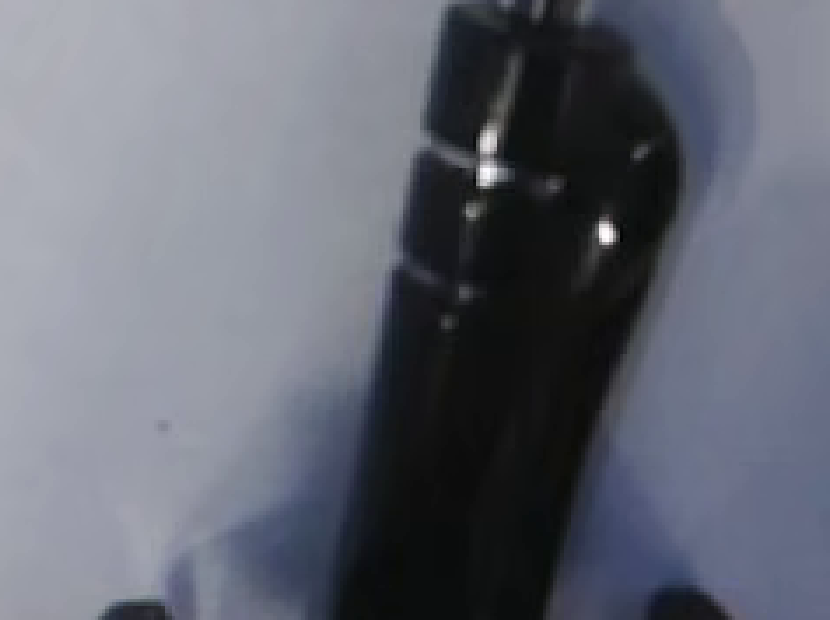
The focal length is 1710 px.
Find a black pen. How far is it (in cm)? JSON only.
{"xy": [548, 176], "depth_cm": 10.0}
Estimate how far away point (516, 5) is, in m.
0.100
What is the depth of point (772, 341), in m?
0.111
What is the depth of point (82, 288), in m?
0.116
